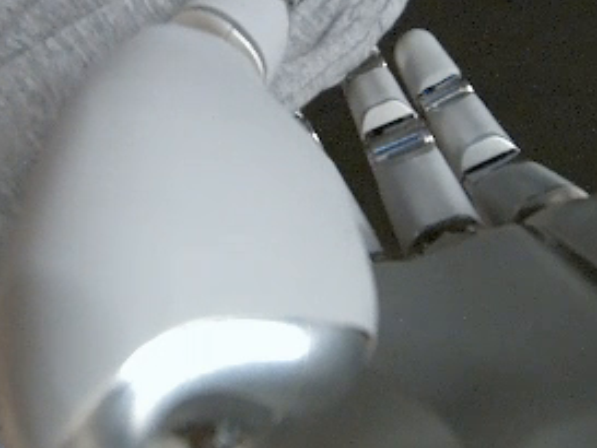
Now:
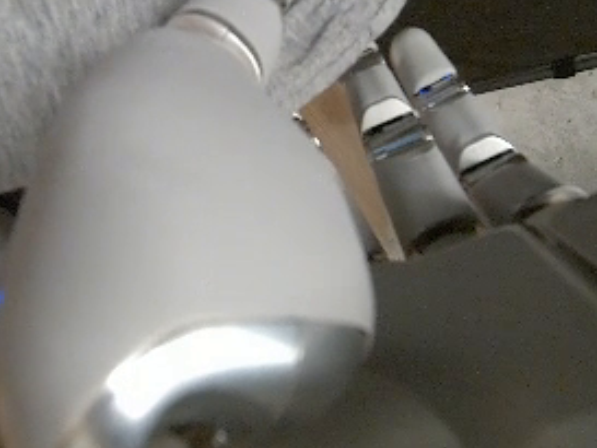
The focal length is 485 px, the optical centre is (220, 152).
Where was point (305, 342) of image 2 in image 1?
moved
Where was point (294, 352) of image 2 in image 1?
moved
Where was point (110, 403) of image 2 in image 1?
moved
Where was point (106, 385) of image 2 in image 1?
moved
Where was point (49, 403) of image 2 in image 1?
on the gripper
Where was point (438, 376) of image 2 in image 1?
on the gripper
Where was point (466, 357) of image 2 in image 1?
on the gripper
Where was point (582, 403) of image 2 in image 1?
on the gripper
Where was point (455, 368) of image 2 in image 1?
on the gripper
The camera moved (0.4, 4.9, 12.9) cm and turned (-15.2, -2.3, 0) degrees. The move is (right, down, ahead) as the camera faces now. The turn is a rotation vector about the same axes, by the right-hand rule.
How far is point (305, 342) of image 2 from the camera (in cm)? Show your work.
In image 1: it moved, so can't triangulate
Depth by eye ≈ 5.2 cm
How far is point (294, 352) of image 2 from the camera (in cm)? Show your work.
In image 1: it moved, so can't triangulate
Depth by eye ≈ 5.1 cm
